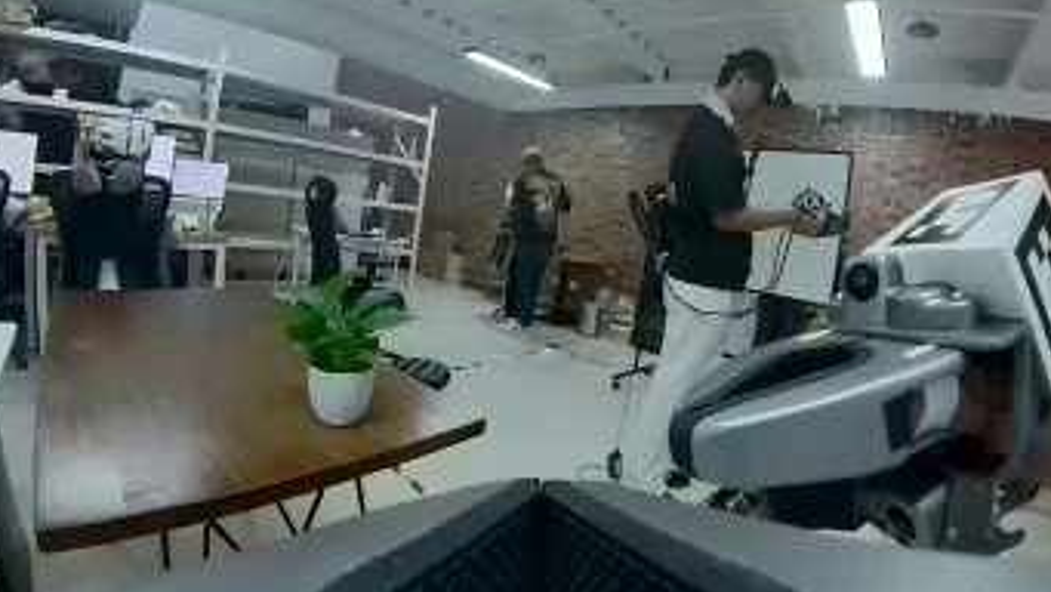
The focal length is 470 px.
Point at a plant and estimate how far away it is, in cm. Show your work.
Location: (331, 334)
Endpoints: (312, 288), (375, 351)
Span in the image = sqrt((375 - 312)^2 + (351 - 288)^2) = 89 px
True span: about 12.9 cm
Depth = focal length * true span / span in the image = 470 * 12.9 / 89 = 68.1 cm
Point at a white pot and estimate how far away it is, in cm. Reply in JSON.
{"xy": [340, 396], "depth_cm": 61.9}
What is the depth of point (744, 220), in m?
1.60
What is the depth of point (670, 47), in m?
4.25
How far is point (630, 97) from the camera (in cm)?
479.3
